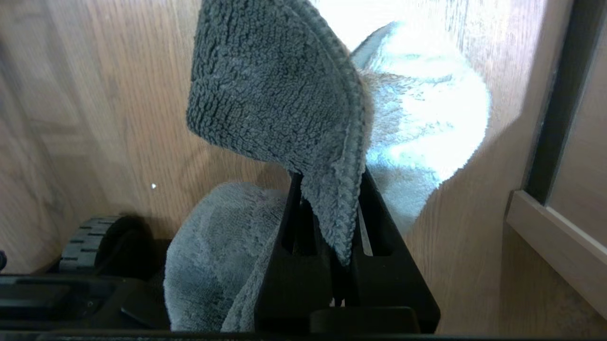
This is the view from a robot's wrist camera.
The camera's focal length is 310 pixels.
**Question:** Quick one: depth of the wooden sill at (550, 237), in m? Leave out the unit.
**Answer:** 0.433

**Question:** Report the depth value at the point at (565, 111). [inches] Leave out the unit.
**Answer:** 16.4

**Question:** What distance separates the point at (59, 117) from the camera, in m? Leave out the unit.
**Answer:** 0.487

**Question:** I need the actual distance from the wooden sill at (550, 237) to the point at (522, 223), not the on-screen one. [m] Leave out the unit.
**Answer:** 0.055

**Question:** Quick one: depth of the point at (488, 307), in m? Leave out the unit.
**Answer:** 0.611

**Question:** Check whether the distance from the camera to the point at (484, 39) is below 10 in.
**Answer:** no

